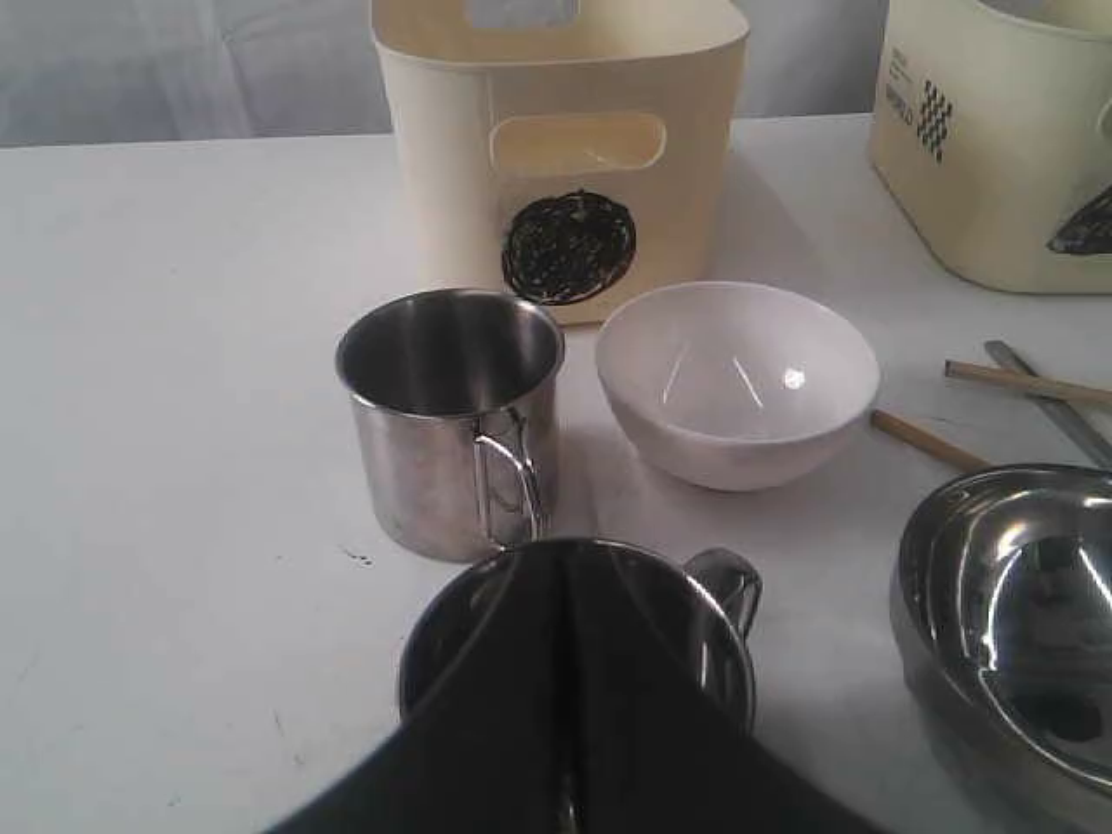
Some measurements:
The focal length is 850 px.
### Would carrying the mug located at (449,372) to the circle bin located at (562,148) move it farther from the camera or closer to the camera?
Farther.

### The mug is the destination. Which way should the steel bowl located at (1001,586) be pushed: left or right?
Left.

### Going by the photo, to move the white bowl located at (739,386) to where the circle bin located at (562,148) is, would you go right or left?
Left.

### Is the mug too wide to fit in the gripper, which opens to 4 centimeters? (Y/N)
Y.

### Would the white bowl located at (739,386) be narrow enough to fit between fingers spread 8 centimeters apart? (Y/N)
N.

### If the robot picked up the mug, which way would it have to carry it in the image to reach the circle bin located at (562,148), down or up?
Up.

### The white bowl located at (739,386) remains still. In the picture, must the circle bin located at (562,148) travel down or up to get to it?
Down.

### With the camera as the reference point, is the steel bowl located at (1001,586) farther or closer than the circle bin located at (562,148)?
Closer.

